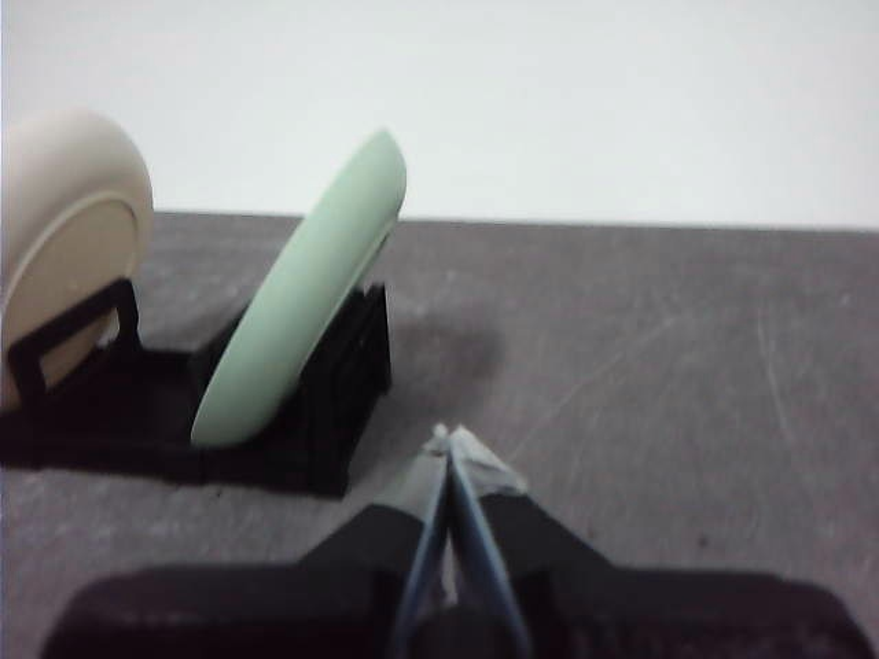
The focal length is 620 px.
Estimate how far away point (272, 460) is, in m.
0.326
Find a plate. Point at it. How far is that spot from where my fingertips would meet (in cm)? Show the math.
Where the fingertips would meet: pixel (449, 446), depth ≈ 13.4 cm
Plate: pixel (337, 240), depth ≈ 26.6 cm
Ahead = object depth − fingertip depth = 26.6 − 13.4 = 13.2 cm
Right of the fingertips ≈ -4.9 cm
Down from the fingertips ≈ -6.3 cm
Straight-line distance = √(ahead² + right² + down²) = √(13.2² + (-4.9)² + (-6.3)²) = 15.4 cm
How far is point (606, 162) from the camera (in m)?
0.734
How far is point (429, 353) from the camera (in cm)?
47.2
